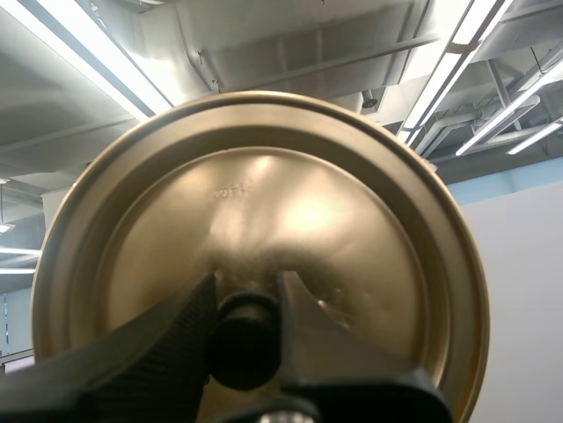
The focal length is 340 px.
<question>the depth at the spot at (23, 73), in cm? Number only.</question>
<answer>187.3</answer>
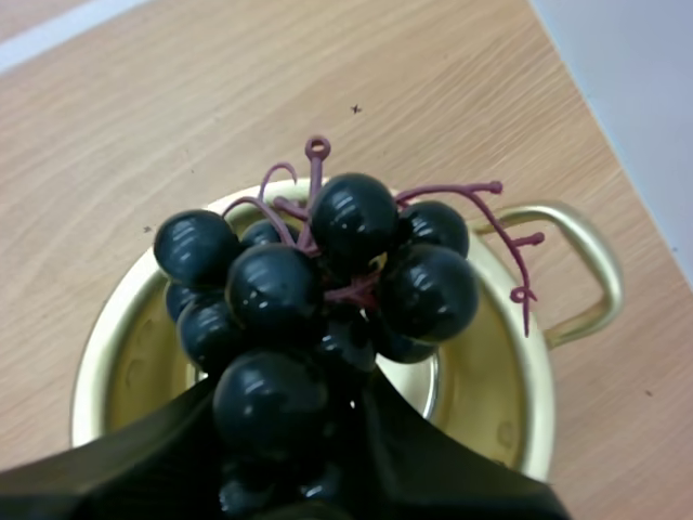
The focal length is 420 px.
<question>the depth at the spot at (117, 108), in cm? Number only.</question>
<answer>20.9</answer>
